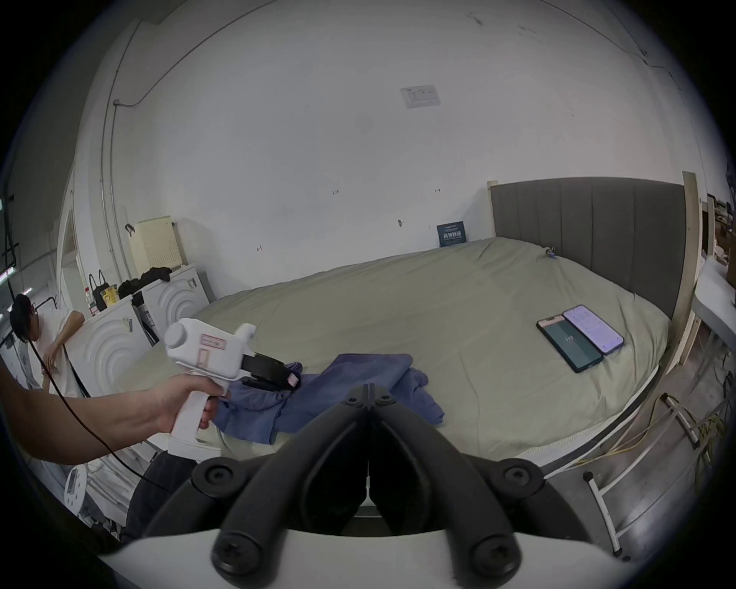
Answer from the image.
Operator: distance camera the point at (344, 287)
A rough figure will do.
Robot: About 921 mm
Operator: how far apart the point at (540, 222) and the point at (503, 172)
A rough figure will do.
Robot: About 672 mm
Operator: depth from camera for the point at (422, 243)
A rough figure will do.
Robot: About 1310 mm
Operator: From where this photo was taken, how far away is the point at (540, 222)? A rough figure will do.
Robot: About 658 mm
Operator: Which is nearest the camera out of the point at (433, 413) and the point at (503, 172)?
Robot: The point at (433, 413)
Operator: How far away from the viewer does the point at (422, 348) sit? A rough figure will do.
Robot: About 432 mm
